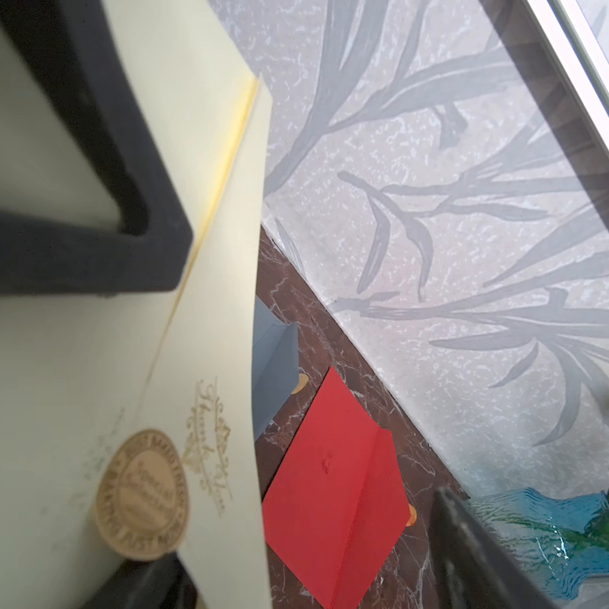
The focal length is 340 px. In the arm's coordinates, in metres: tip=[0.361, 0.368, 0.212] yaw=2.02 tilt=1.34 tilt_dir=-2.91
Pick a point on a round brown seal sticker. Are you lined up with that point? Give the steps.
Round brown seal sticker: pixel (142, 493)
Going straight down, the gripper lands at: (86, 591)
Error right in the image ≈ -0.046 m (measured in the arm's xy plane; from this camera angle, the point appears right of the landing spot)
Error up in the image ≈ -0.008 m (measured in the arm's xy plane; from this camera angle, the point appears above the landing spot)
Image right, in the arm's axes = (cos(yaw), sin(yaw)) = (cos(2.02), sin(2.02)) = (-0.434, 0.901)
Image up, in the arm's axes = (-sin(yaw), cos(yaw)) = (-0.901, -0.434)
Move = error right * image right + error up * image up = -0.046 * (-0.434, 0.901) + (-0.008) * (-0.901, -0.434) = (0.027, -0.038) m
New position = tip + move = (0.361, 0.368) + (0.027, -0.038) = (0.388, 0.330) m
Length of the move = sqrt(0.027^2 + (-0.038)^2) = 0.047 m
Lined up (within 0.02 m)? 0.047 >= 0.02, so no
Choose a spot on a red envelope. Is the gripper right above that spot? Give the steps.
Red envelope: pixel (335, 504)
Going straight down, the gripper lands at: (86, 591)
Error right in the image ≈ 0.215 m
Error up in the image ≈ 0.092 m
Image right, in the arm's axes = (cos(yaw), sin(yaw)) = (cos(2.02), sin(2.02)) = (-0.434, 0.901)
Image up, in the arm's axes = (-sin(yaw), cos(yaw)) = (-0.901, -0.434)
Move = error right * image right + error up * image up = 0.215 * (-0.434, 0.901) + 0.092 * (-0.901, -0.434) = (-0.176, 0.154) m
New position = tip + move = (0.361, 0.368) + (-0.176, 0.154) = (0.185, 0.522) m
Length of the move = sqrt((-0.176)^2 + 0.154^2) = 0.234 m
Lined up (within 0.02 m)? 0.234 >= 0.02, so no
